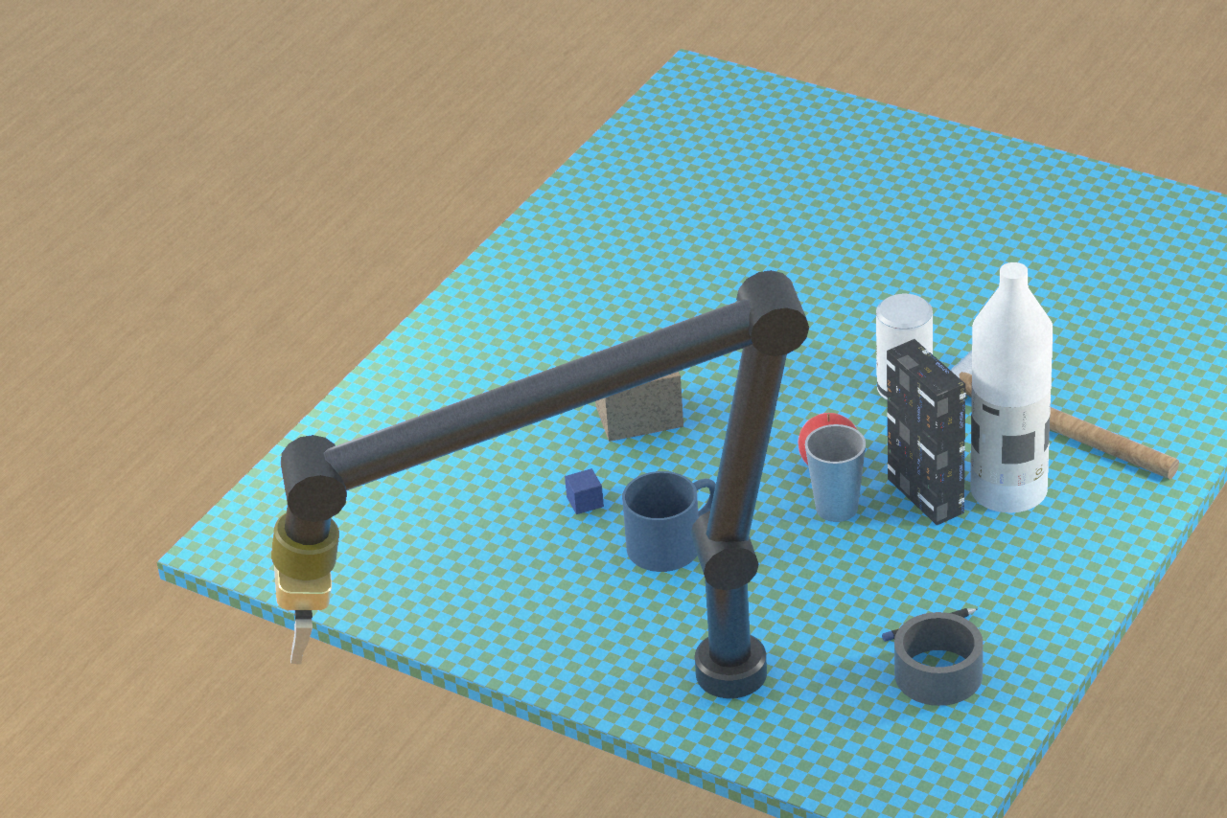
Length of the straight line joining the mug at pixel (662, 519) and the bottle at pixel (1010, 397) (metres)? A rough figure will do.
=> 0.4 meters
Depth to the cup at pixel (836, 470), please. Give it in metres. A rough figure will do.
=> 3.5 meters
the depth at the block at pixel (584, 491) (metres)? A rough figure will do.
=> 3.5 meters
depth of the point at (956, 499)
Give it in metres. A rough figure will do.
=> 3.5 meters
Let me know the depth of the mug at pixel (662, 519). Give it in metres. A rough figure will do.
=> 3.4 meters
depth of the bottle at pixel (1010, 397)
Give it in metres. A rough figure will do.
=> 3.4 meters
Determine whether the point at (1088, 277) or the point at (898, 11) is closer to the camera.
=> The point at (1088, 277)
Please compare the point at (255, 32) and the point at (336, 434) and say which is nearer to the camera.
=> The point at (336, 434)
